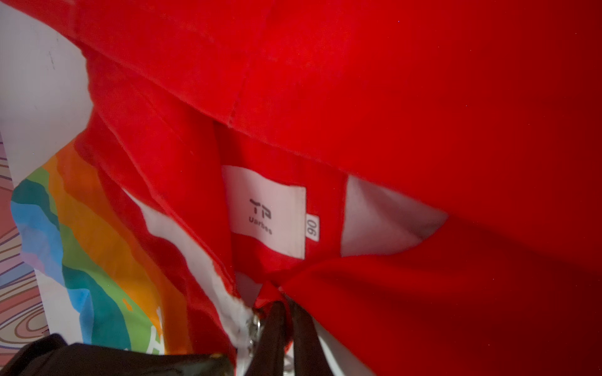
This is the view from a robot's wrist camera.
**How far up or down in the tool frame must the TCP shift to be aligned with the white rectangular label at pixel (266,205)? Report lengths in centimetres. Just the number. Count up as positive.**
+3.7

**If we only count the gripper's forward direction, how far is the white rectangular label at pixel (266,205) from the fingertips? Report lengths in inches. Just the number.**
0.9

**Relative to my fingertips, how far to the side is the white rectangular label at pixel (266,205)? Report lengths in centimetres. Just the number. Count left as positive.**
+1.4

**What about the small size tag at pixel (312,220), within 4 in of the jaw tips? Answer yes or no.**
Yes

